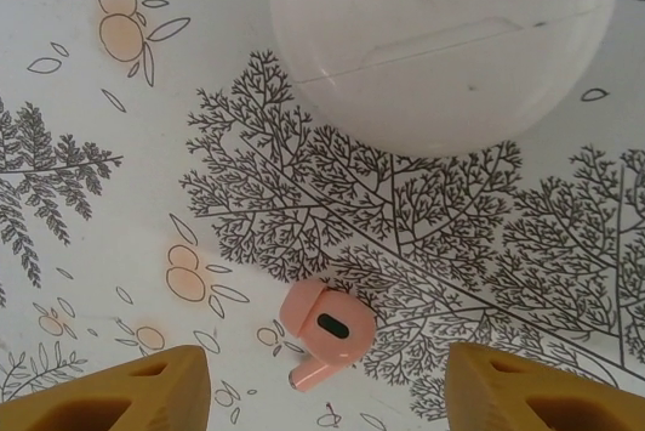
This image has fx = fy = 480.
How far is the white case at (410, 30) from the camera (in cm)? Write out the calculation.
True size ≈ 4.7 cm
Edges: (274, 30), (605, 30)
Size in pixels = 605 - 274 = 331 px
Depth = focal length × true size / size in pixels = 480 × 4.7 / 331 = 6.8 cm
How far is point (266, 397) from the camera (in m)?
0.130
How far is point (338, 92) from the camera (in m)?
0.072
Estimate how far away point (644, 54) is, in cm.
7.7
